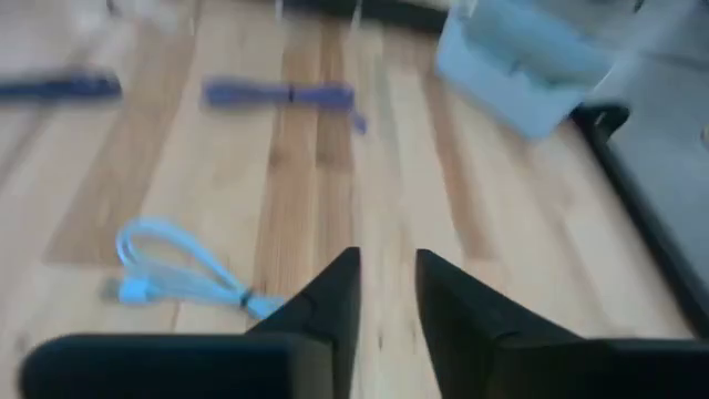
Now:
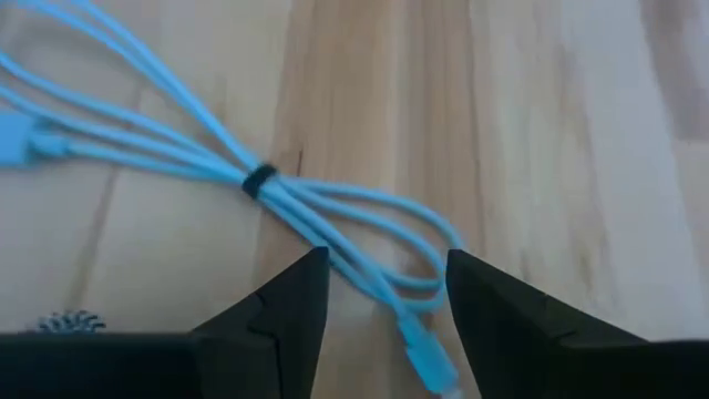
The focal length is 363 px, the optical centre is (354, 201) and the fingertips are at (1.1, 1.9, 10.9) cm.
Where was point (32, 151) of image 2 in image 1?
[148, 294]
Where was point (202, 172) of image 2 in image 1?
[219, 299]
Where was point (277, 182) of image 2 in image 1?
[255, 298]
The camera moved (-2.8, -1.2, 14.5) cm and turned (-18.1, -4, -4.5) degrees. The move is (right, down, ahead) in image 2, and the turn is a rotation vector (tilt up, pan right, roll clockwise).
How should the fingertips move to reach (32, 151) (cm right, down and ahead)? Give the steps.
In image 1: (148, 294)
Lens distortion: small
Without the rotation = (148, 294) rotated by (18.1, 4, 4.5) degrees = (183, 162)
Parallax in x = 183 - 32 = 151 px
Pixels from centre = 183 - 354 = -171 px
Depth = (focal length · move right - pixels from centre · move ahead) / parallax = (363 · (-2.8) - (-171) · 14.5) / 151 = (-1016.4 - (-2479.5)) / 151 = 1463.1 / 151 = 9.7 cm
Right of the camera = (x - centre x) · depth / focal length = (32 - 354) · 9.7 / 363 = -8.6 cm
Down from the camera = (y - centre y) · depth / focal length = (151 - 201) · 9.7 / 363 = -1.3 cm
From the fingertips = (right, down, depth) - fingertips = (-8.6, -1.3, 9.7) - (1.1, 1.9, 10.9) = (-9.7, -3.2, -1.2) cm
Between the fingers? no
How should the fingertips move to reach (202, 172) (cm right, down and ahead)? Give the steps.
In image 1: (219, 299)
Lens distortion: small
Without the rotation = (219, 299) rotated by (18.1, 4, 4.5) degrees = (248, 172)
Parallax in x = 248 - 202 = 46 px
Pixels from centre = 248 - 354 = -106 px
Depth = (focal length · move right - pixels from centre · move ahead) / parallax = (363 · (-2.8) - (-106) · 14.5) / 46 = (-1016.4 - (-1537)) / 46 = 520.6 / 46 = 11.3 cm
Right of the camera = (x - centre x) · depth / focal length = (202 - 354) · 11.3 / 363 = -4.7 cm
Down from the camera = (y - centre y) · depth / focal length = (172 - 201) · 11.3 / 363 = -0.9 cm
From the fingertips = (right, down, depth) - fingertips = (-4.7, -0.9, 11.3) - (1.1, 1.9, 10.9) = (-5.8, -2.8, 0.4) cm
Between the fingers? no
